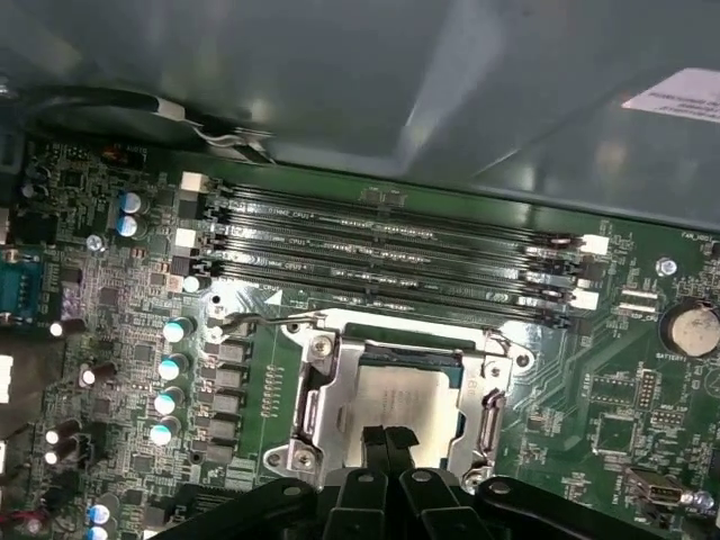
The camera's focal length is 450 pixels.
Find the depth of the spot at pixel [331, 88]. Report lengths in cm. 10 centimetres from the camera.
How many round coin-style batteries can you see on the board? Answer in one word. One
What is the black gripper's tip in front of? The silvery processor
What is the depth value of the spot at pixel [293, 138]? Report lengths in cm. Estimated at 15 centimetres.
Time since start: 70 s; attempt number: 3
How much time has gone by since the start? 70 s
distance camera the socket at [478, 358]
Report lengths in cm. Close to 18 centimetres.
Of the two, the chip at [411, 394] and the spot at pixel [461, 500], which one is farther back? The chip at [411, 394] sits farther back.
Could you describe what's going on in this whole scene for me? A green computer motherboard sits inside a grey metal case, with a processor held in a metal frame and a row of long, dark memory slots above it. A black gripper reaches in from the bottom edge, its tips over the processor. Small electronic parts cover the board, and a few cables run along the upper left.
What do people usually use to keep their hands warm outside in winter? Gloves or mittens
